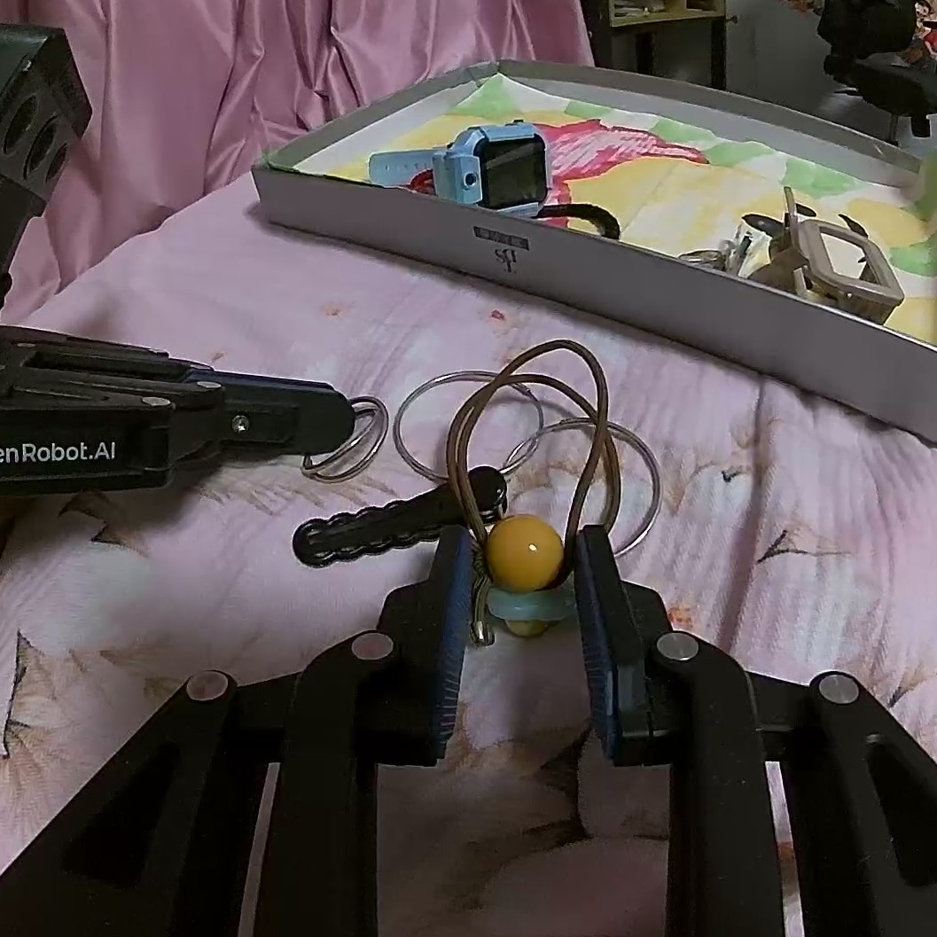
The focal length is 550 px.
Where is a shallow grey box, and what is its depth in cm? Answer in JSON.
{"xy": [858, 363], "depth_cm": 14.8}
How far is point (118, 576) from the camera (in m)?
0.11
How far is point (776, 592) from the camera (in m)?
0.11
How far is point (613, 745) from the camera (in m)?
0.07
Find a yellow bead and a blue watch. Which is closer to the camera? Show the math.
Yellow bead: at (523, 548), depth ≈ 11.5 cm
Blue watch: at (499, 167), depth ≈ 21.3 cm
Depths: 11.5 < 21.3
Closer to the camera: yellow bead
